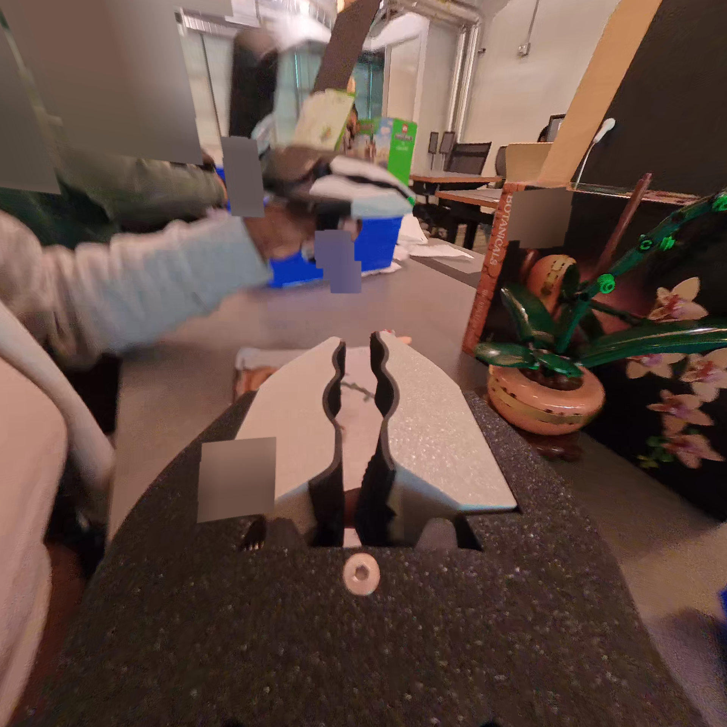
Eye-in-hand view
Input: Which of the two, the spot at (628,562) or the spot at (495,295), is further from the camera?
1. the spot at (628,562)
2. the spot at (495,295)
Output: 2
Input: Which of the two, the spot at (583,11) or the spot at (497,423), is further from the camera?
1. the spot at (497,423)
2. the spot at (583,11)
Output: 2
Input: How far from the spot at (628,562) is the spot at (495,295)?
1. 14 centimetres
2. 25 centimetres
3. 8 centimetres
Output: 2
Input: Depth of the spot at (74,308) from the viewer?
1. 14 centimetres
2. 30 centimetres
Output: 2
